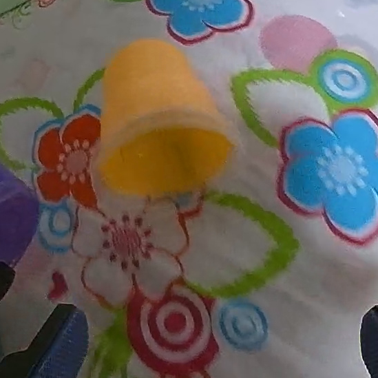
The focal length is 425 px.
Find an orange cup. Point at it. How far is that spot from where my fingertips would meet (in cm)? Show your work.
Where the fingertips would meet: at (226, 315), depth ≈ 12.9 cm
Orange cup: at (162, 121), depth ≈ 18.4 cm
Forward = object depth − fingertip depth = 18.4 − 12.9 = 5.5 cm
Right of the fingertips ≈ -2.8 cm
Down from the fingertips ≈ -7.1 cm
Straight-line distance = √(forward² + right² + down²) = √(5.5² + (-2.8)² + (-7.1)²) = 9.4 cm
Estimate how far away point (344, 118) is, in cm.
25.2
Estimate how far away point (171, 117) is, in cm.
18.5
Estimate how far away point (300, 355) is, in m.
0.204
